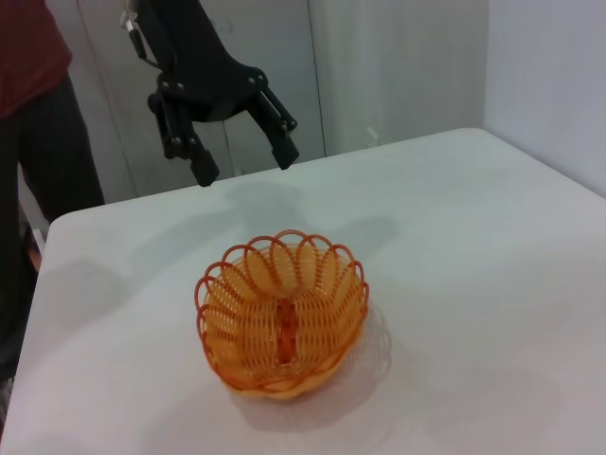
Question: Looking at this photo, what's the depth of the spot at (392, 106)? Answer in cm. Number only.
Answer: 138.6

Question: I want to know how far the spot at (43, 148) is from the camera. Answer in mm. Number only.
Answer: 1162

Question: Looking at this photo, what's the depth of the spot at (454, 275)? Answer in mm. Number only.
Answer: 544

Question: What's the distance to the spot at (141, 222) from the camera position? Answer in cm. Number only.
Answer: 68.6

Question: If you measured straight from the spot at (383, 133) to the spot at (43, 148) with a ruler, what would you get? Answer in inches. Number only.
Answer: 31.4

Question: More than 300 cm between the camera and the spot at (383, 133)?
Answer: No

